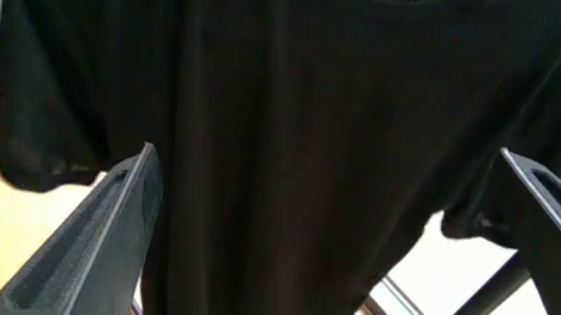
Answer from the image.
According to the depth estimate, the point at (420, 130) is 34 cm from the camera.
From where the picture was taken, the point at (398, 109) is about 33 cm away.
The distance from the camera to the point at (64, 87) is 36 cm.
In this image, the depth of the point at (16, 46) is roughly 33 cm.
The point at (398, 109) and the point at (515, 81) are 8 cm apart.
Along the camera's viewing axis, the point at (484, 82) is 32 cm out.
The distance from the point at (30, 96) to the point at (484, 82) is 33 cm.
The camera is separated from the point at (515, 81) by 32 cm.
